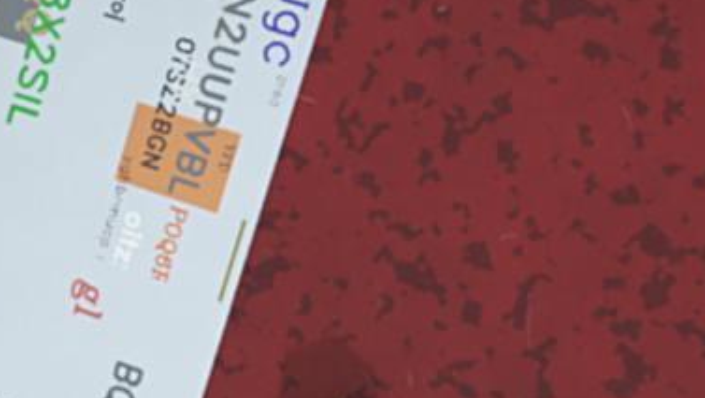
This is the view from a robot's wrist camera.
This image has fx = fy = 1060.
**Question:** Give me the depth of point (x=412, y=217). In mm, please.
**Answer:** 297 mm from the camera.

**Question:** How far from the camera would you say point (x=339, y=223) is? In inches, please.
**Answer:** Roughly 11.8 in from the viewpoint.

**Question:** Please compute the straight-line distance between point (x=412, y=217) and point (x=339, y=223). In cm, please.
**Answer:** 2.0 cm

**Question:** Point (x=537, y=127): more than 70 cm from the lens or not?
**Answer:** no

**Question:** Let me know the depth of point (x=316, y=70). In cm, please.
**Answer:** It's 30.2 cm away.

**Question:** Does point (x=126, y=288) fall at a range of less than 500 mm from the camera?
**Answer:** yes

